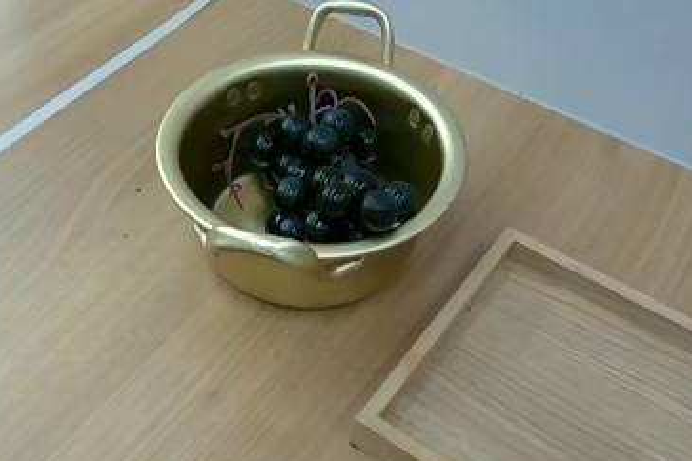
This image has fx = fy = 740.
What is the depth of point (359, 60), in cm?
43.9
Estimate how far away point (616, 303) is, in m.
0.41
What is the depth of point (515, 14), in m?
0.50
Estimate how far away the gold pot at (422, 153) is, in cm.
44.8
